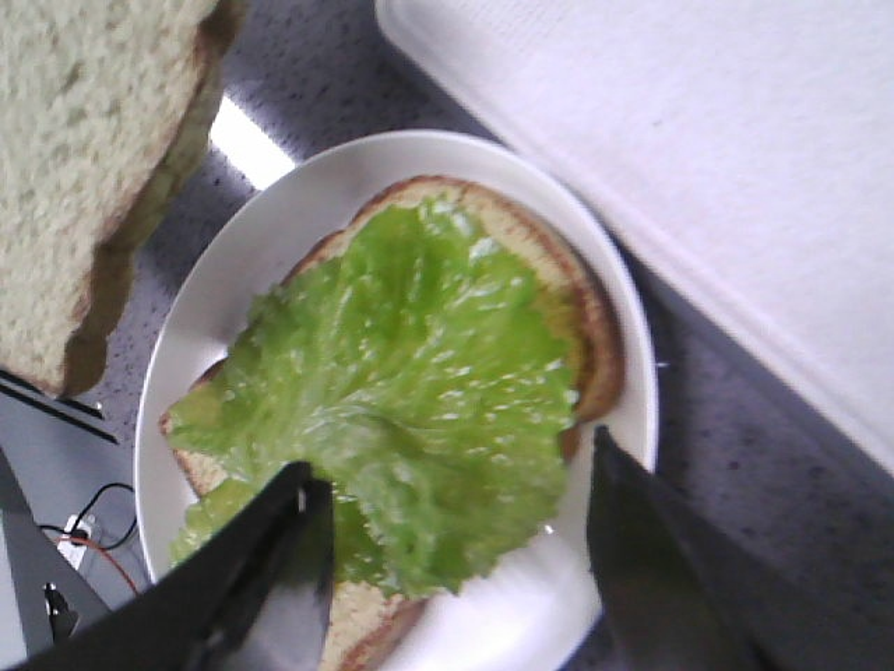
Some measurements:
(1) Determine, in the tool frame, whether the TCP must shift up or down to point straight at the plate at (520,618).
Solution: down
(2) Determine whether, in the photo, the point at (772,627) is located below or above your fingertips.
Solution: below
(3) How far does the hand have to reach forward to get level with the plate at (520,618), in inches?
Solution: 2.1 in
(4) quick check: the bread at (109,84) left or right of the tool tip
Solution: left
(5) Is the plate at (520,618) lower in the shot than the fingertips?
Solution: yes
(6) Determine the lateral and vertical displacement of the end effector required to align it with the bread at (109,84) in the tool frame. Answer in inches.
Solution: 3.5 in left, 2.6 in up
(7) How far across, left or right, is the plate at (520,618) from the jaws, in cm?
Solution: 1.8 cm right
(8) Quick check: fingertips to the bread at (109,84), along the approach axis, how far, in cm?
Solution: 8.6 cm
